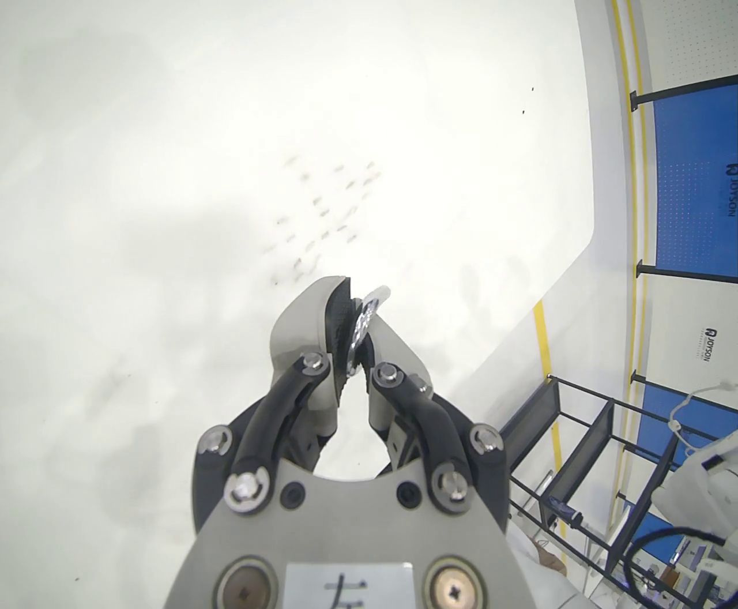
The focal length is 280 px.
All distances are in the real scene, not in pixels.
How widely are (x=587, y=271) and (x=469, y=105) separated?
2.405 meters

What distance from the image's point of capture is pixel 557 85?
0.324 meters

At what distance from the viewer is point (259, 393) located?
212 mm

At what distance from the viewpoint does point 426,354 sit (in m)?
0.307

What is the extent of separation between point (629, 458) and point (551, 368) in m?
3.046

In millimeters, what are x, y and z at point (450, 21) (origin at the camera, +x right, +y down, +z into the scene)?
(80, -245, 220)

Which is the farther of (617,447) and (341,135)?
(617,447)

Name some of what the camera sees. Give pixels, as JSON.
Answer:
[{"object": "lock", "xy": [364, 316]}]

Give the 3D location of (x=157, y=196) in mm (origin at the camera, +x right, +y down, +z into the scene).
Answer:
(-114, -61, 151)

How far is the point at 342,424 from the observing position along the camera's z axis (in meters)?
0.265

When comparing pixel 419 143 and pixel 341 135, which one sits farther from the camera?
pixel 419 143

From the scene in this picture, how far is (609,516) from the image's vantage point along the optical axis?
3540mm

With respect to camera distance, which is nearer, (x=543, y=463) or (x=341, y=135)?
(x=341, y=135)

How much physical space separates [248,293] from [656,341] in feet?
14.978

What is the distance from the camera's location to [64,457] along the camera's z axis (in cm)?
15.3

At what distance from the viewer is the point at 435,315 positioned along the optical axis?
0.298 metres

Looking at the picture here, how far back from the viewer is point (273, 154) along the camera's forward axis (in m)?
0.177

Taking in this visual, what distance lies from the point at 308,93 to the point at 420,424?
209 mm
